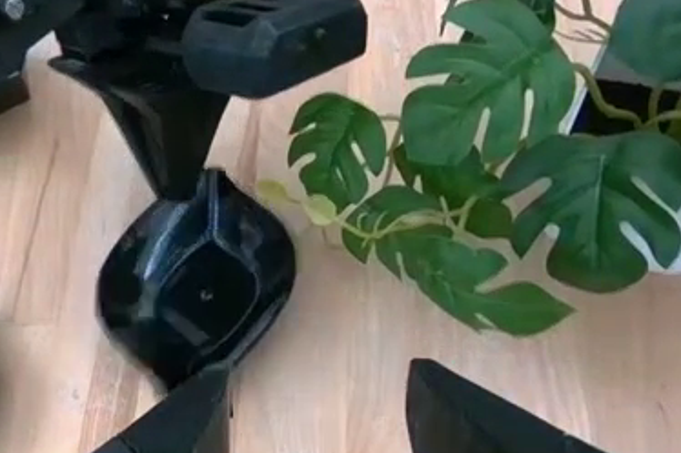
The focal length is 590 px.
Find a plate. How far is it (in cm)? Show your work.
Position in the image: (197, 299)
Endpoints: (130, 353), (260, 208)
Apparent size = sqrt((260 - 130)^2 + (353 - 208)^2) = 195 px
Real size: about 8.6 cm
Distance from the camera = focal length * real size / apparent size = 590 * 8.6 / 195 = 26.0 cm
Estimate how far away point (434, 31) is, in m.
0.317
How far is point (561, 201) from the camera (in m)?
0.192
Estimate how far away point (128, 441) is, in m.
0.073
